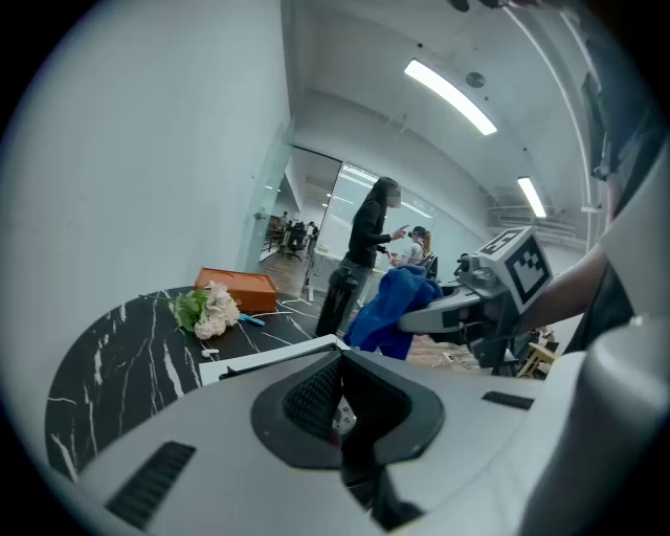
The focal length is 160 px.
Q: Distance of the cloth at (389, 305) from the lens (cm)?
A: roughly 16.3 centimeters
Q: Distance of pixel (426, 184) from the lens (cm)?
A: roughly 257.3 centimeters
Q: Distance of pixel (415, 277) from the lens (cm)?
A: roughly 16.0 centimeters
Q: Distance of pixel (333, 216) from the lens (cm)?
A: roughly 273.1 centimeters
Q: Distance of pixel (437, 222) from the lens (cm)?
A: roughly 286.7 centimeters
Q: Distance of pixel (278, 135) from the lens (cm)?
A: roughly 162.3 centimeters
